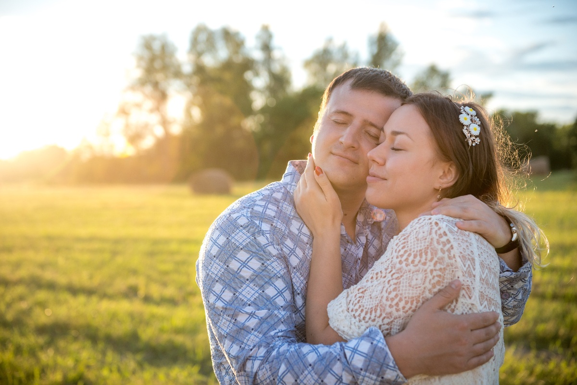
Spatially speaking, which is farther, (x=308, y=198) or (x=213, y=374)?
(x=213, y=374)

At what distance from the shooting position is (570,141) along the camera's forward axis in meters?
23.3

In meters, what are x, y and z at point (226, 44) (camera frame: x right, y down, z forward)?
(-7.08, -16.98, 47.72)

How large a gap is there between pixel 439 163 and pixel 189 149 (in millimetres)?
41904

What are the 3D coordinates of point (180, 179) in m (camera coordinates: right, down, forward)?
(-11.29, -1.40, 43.34)

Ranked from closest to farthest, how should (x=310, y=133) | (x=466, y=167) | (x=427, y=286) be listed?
(x=427, y=286), (x=466, y=167), (x=310, y=133)

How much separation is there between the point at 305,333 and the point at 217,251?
693 millimetres

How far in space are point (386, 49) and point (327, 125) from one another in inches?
1845

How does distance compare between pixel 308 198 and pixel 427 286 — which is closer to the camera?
pixel 427 286

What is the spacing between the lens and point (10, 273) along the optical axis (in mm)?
7570

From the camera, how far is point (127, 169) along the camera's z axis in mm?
47344

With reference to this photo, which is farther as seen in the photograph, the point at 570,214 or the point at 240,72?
the point at 240,72

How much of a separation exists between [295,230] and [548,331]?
4.01 metres

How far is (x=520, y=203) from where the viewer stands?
2824mm

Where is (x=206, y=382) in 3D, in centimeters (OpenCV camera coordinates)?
(-81, 189, 413)

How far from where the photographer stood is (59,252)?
9242mm

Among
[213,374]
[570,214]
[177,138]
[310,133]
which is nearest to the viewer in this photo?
[213,374]

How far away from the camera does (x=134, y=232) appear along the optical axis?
11.8m

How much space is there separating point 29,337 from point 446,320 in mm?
5027

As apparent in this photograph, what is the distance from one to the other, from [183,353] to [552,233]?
877 cm

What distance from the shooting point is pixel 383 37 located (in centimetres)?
4566

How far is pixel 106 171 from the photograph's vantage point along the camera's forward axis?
1871 inches

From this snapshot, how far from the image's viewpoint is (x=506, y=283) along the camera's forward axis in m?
2.51
